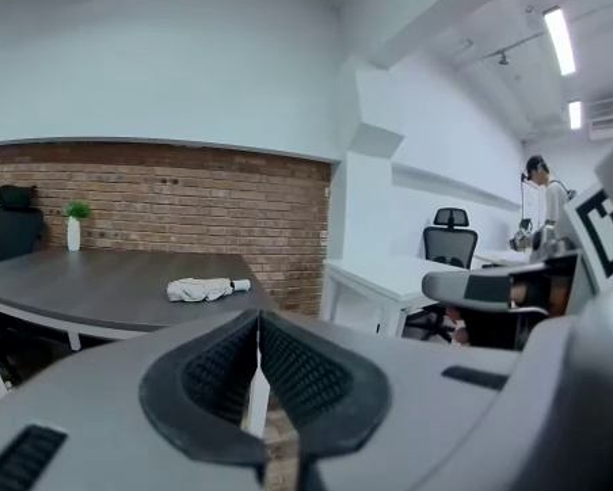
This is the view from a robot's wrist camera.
(1) Would the spot at [315, 125] be more than 53 cm from the camera in this shot? Return a boolean.
Solution: True
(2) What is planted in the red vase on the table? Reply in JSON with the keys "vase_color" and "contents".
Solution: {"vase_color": "white, not red", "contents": "a small green plant"}
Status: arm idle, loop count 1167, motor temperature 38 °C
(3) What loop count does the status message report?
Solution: 1167
(4) Find the difference in distance from the camera, the spot at [437, 212] versus the spot at [126, 289]. Roughly is fine.
Solution: 151 cm
(5) What's the as-the-crow-flies distance from the spot at [246, 282] to the point seen at [205, 290]? Roughly is fine.
Solution: 16 cm
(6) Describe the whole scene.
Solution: The view looks out past a gripper with dark textured fingers into a bright office with white walls and a section of exposed brick. A dark table on the left holds a white bundle and a small green plant in a white vase. On the right there is a white desk, a black office chair and a person in a dark cap.
(7) Could you check which is nearer to the camera, the spot at [246, 282] or the point seen at [205, 290]?
Solution: The point seen at [205, 290]
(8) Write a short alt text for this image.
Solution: A gripper camera's view of an office with a dark table, a brick wall panel and a person standing at the right.
